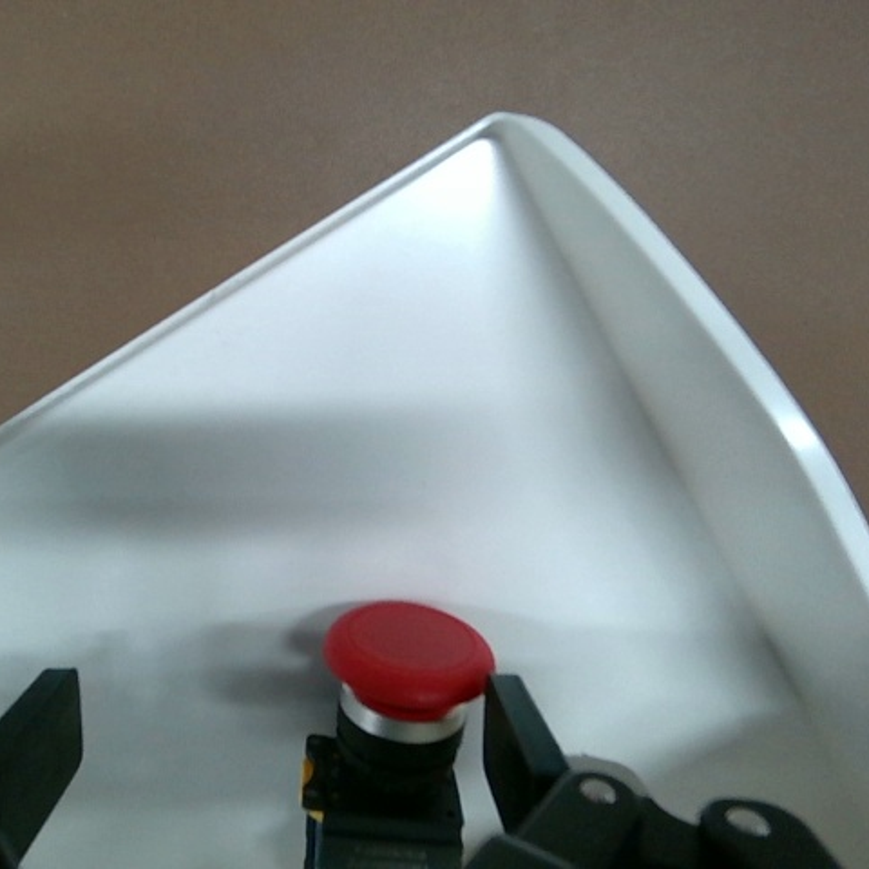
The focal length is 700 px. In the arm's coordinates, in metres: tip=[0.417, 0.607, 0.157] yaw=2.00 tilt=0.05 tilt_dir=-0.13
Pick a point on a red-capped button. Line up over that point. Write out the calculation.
Red-capped button: pixel (410, 659)
Going straight down, the gripper lands at: (297, 645)
Error right in the image ≈ 0.028 m
Error up in the image ≈ 0.009 m
Image right, in the arm's axes = (cos(yaw), sin(yaw)) = (cos(2.00), sin(2.00)) = (-0.416, 0.909)
Image up, in the arm's axes = (-sin(yaw), cos(yaw)) = (-0.909, -0.416)
Move = error right * image right + error up * image up = 0.028 * (-0.416, 0.909) + 0.009 * (-0.909, -0.416) = (-0.020, 0.022) m
Goal = tip + move = (0.417, 0.607) + (-0.020, 0.022) = (0.397, 0.629) m
Distance to move = sqrt((-0.020)^2 + 0.022^2) = 0.030 m
Already lined up (within 0.02 m)? 0.030 >= 0.02, so no
